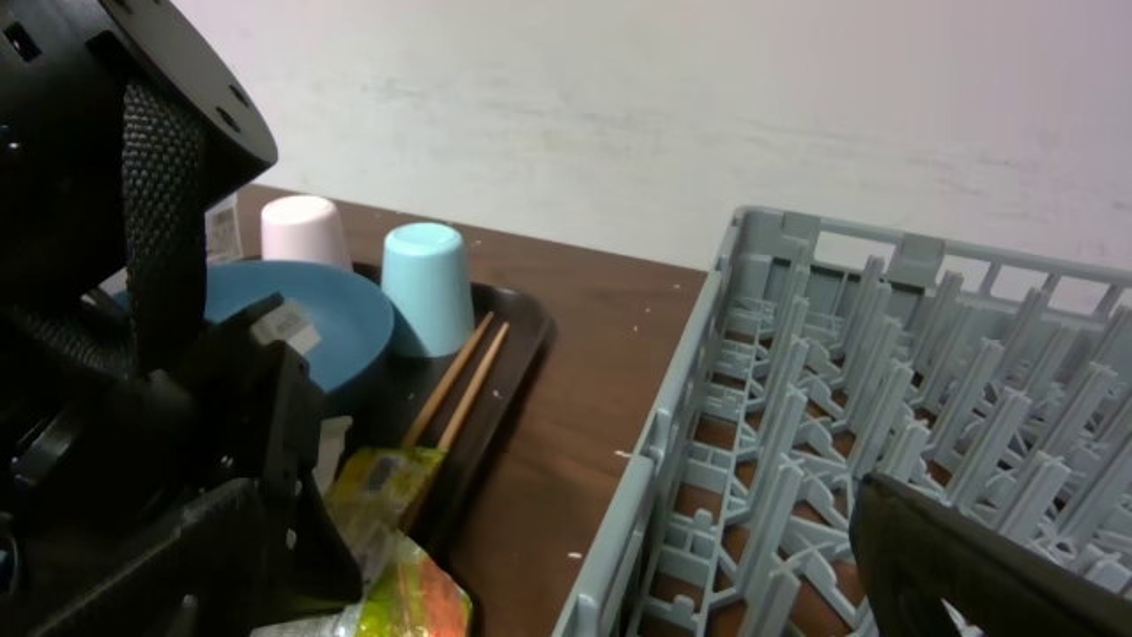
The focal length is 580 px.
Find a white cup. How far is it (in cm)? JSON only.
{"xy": [301, 220], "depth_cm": 44.0}
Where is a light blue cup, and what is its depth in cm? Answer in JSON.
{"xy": [427, 285], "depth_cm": 40.8}
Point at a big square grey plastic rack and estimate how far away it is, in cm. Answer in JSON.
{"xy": [867, 368], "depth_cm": 36.5}
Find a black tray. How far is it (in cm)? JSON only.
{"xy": [411, 374], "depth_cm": 41.3}
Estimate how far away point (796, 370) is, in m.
0.32
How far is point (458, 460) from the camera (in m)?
0.34
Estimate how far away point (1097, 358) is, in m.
0.44
